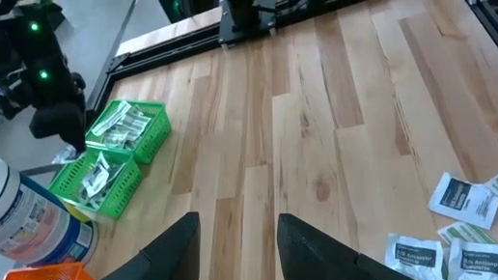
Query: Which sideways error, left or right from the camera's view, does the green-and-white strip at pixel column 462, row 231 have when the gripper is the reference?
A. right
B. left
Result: A
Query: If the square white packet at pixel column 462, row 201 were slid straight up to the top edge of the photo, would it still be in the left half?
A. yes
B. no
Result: B
